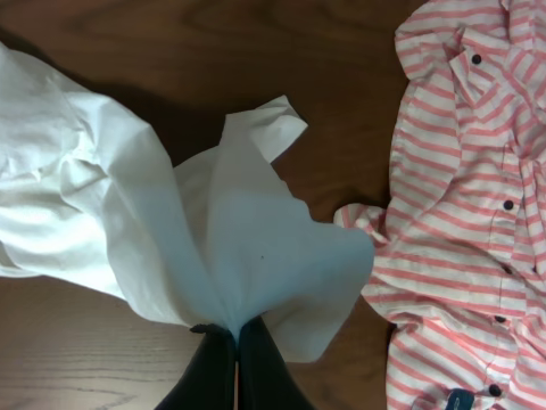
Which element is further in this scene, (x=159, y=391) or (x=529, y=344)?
(x=529, y=344)

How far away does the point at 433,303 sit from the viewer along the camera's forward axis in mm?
440

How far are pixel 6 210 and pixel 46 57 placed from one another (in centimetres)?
18.6

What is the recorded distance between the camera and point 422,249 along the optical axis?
1.462 feet

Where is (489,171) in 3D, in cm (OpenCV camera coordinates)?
(26.2, -4.1, 47.3)

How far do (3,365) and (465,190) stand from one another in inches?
22.18

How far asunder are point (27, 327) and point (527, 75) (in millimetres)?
657

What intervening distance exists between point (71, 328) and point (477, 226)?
489 mm

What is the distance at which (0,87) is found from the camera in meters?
0.34

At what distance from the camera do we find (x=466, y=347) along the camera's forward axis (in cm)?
44.9

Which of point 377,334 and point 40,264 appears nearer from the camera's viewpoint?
point 40,264

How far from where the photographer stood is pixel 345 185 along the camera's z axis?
1.502 ft

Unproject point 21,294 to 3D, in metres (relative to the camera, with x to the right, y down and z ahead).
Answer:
(-0.278, 0.099, 0.380)

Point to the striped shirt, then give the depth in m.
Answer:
(490, 171), 0.473 m

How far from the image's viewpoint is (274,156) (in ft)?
1.44

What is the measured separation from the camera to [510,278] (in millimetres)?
448

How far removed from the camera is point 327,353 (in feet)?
1.43

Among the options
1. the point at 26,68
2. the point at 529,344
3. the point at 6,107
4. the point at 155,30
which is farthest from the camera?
the point at 529,344
